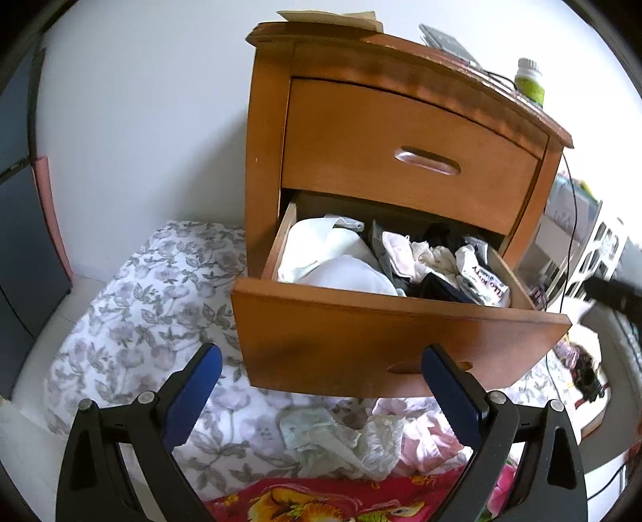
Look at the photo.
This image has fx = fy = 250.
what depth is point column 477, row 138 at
Around 23.9 centimeters
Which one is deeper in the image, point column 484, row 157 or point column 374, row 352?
Point column 484, row 157
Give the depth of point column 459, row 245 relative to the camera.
Around 35.6 centimeters
